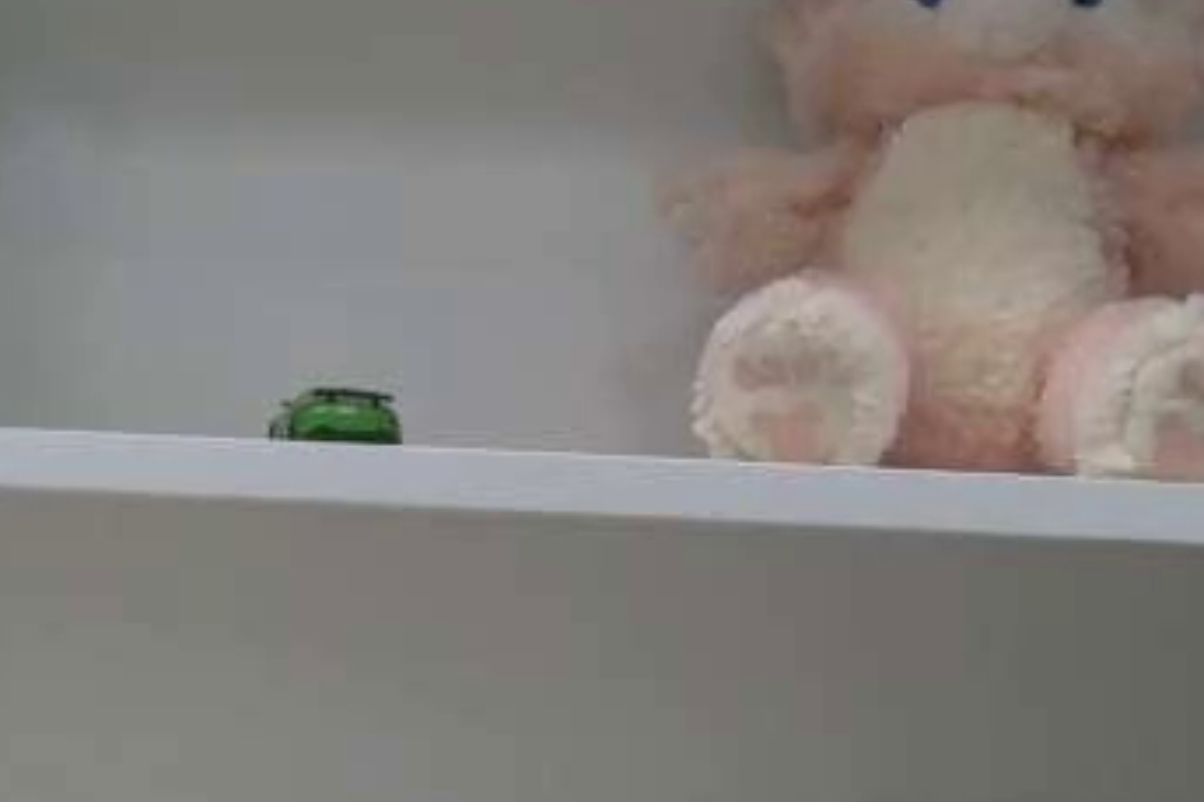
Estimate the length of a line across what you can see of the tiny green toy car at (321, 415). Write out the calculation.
Actual size ≈ 4.4 cm
Opposite edges: (274, 415), (397, 415)
Size in the image = 397 - 274 = 123 px
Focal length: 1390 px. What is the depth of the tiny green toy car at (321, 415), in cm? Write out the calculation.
Depth = focal length · actual size / size in the image = 1390 · 4.4 / 123 = 49.7 cm
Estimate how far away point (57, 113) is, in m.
0.653
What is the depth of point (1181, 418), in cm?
42.4
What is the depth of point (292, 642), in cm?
66.1
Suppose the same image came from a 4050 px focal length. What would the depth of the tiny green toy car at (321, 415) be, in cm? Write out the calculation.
Depth = focal length · actual size / size in the image = 4050 · 4.4 / 123 = 144.9 cm
